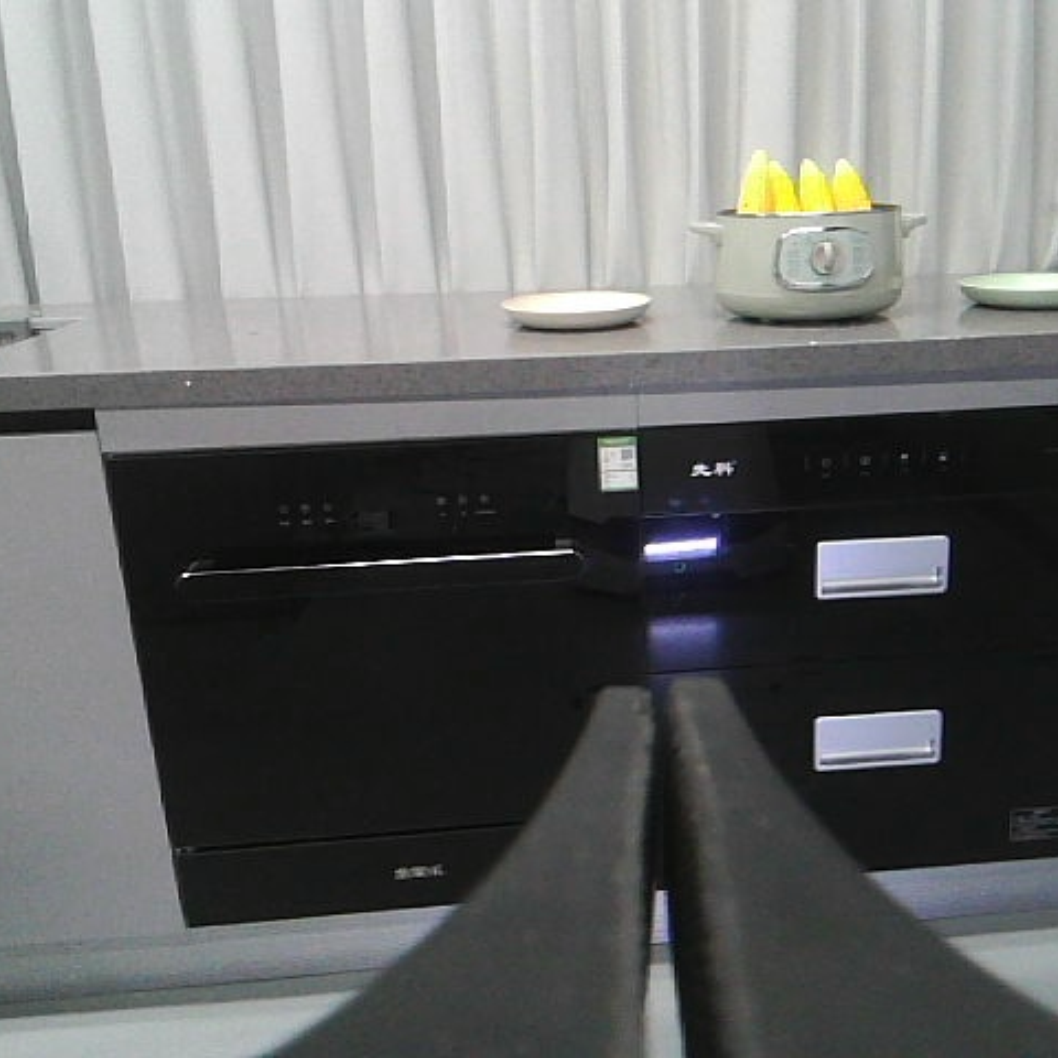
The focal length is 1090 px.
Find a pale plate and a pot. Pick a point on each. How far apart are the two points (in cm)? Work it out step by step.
Pale plate: pixel (589, 314), depth ≈ 134.3 cm
Pot: pixel (785, 265), depth ≈ 131.3 cm
Gap in the image plane ≈ 24.3 cm
Depth gap = 134.3 - 131.3 = 3.0 cm
Total distance = √(gap in the image plane² + depth gap²) = √(24.3² + 3.0²) = 24.5 cm
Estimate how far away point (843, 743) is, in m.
1.405
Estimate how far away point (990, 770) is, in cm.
143.6
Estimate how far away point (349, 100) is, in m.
1.730
